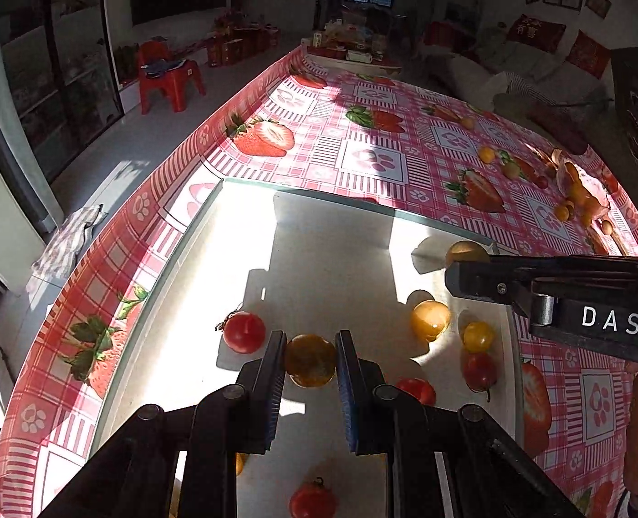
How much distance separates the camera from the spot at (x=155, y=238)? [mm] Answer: Close to 170 mm.
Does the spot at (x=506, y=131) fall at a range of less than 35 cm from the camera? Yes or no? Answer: no
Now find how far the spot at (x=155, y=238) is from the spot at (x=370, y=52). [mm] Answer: Somewhere around 1913 mm.
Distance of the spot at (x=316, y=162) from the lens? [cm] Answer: It's roughly 27.2 cm from the lens.
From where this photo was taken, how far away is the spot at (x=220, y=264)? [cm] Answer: Somewhere near 17.9 cm.
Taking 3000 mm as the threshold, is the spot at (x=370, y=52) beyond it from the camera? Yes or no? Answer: no
